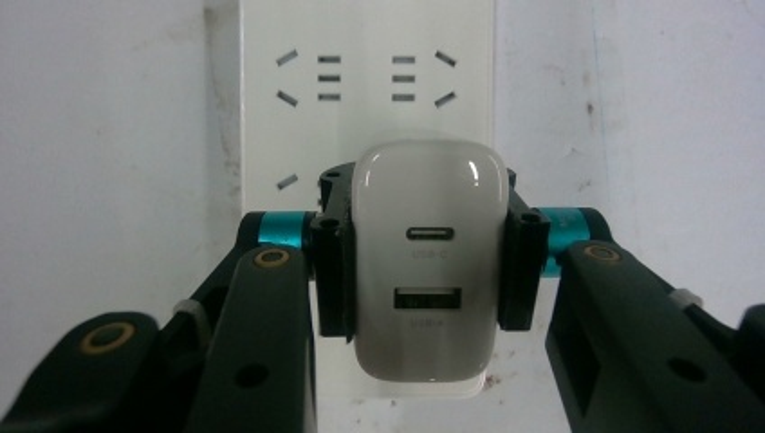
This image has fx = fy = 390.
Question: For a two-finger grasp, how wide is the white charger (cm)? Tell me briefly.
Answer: Width-wise, the white charger comes in at 3.3 centimeters.

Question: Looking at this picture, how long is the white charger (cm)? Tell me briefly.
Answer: Taking its longest dimension, the white charger measures about 6.0 centimeters.

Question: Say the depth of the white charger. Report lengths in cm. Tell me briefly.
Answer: The camera is separated from the white charger by 9.1 centimeters.

